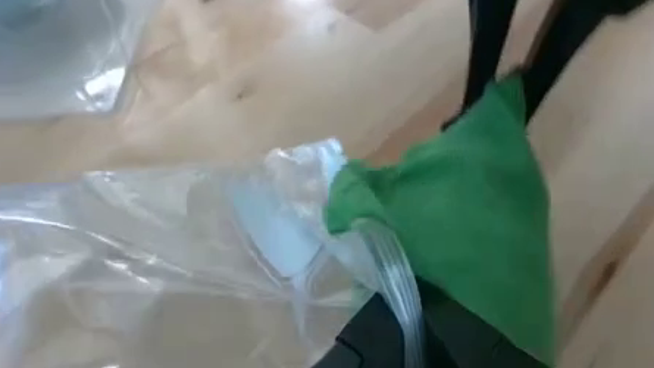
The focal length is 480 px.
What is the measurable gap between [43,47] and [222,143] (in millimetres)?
151

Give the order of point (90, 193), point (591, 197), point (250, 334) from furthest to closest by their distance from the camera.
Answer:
point (90, 193) > point (591, 197) > point (250, 334)

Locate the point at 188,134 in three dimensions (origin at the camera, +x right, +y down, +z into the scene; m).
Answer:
(-0.072, -0.025, 0.256)

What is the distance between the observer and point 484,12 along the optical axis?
0.539 feet

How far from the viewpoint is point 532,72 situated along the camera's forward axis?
0.164 m

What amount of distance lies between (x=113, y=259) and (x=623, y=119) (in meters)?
0.254

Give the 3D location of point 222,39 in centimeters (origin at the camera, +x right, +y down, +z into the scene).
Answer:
(-6.3, -8.8, 30.2)

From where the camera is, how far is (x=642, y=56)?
26.0cm

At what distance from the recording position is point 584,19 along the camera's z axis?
154 mm

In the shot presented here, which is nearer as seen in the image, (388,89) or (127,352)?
(127,352)

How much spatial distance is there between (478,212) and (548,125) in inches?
5.03

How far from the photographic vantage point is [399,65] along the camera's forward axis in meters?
0.273

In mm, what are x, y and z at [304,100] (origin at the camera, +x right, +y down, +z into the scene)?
(-12, -45, 264)

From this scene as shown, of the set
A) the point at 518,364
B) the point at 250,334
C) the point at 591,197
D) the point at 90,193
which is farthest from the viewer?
the point at 90,193

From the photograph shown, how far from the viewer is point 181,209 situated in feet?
0.740

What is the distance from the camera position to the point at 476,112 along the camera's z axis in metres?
0.162

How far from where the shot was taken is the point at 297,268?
0.630 ft

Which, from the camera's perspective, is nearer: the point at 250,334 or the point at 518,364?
the point at 518,364

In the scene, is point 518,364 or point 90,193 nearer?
point 518,364

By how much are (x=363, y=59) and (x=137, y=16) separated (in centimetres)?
15.6

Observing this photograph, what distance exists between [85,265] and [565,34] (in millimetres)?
211

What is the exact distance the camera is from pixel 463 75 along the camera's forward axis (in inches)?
10.39

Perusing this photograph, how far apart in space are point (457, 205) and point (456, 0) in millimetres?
213
